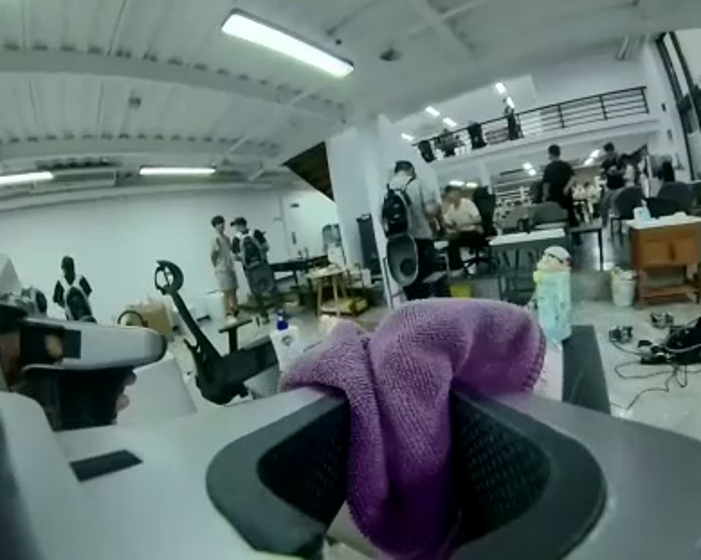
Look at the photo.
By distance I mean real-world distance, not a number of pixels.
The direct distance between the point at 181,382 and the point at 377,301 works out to 2.61 meters.
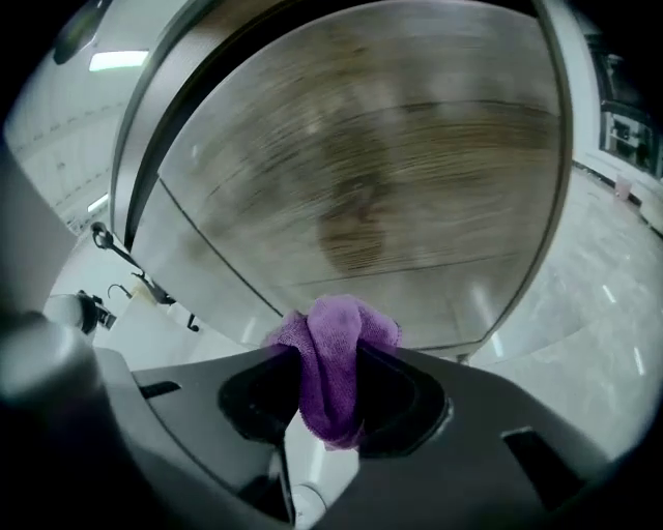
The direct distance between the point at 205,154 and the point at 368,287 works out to 0.19 meters.
